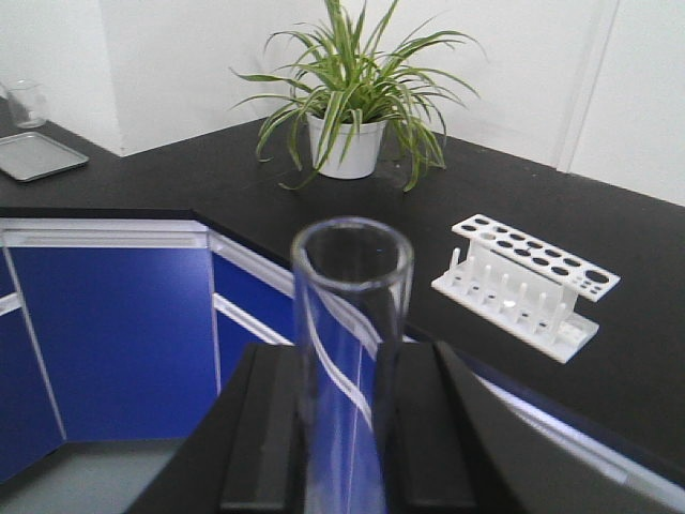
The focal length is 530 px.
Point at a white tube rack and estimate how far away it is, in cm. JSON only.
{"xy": [521, 283], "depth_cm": 73.9}
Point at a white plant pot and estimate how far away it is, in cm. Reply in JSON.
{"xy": [358, 165], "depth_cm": 111.2}
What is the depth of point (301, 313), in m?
0.10
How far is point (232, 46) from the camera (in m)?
1.28
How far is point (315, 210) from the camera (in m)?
1.00
